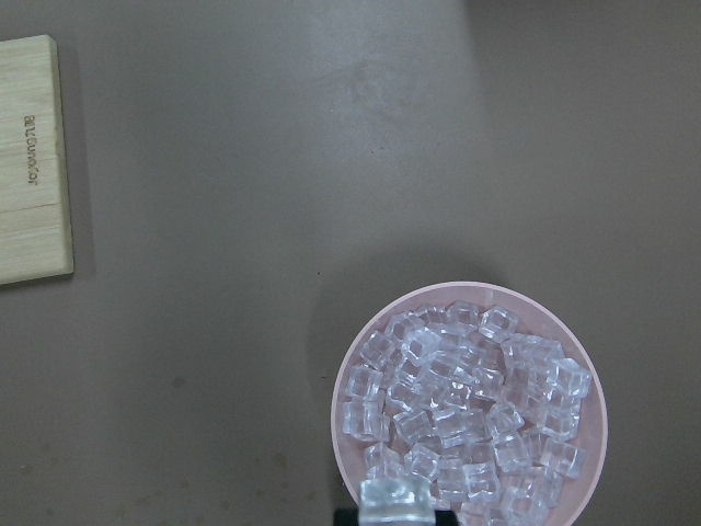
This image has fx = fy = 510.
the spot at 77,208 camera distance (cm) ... 49
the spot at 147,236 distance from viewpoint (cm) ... 49
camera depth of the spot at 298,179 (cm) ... 49
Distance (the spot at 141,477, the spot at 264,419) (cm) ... 12
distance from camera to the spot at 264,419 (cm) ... 46
